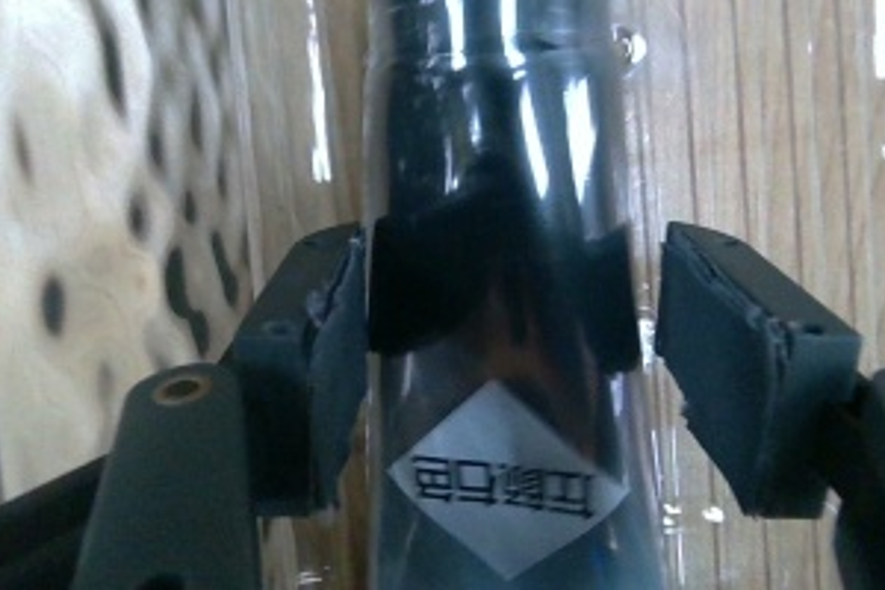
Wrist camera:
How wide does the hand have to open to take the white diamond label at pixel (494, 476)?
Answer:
It measures about 2.2 cm.
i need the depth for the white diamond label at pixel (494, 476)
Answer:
The white diamond label at pixel (494, 476) sits about 8.2 cm away.
